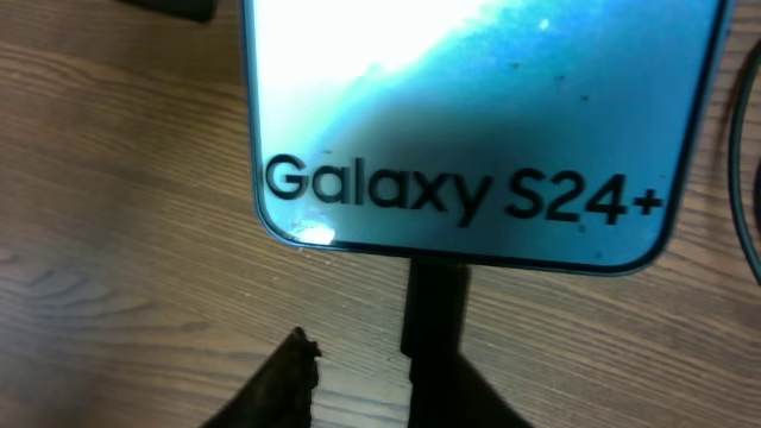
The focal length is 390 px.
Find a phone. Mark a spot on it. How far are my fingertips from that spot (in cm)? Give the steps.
Where the fingertips would meet: at (376, 354), depth ≈ 9.5 cm
Phone: at (477, 125), depth ≈ 6.4 cm
Ahead = object depth - fingertip depth = 6.4 - 9.5 = -3.1 cm
Right of the fingertips ≈ 1.7 cm
Down from the fingertips ≈ -4.9 cm
Total distance = √(ahead² + right² + down²) = √((-3.1)² + 1.7² + (-4.9)²) = 6.0 cm
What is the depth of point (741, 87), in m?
0.195
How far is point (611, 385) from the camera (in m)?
0.216
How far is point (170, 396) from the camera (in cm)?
28.2
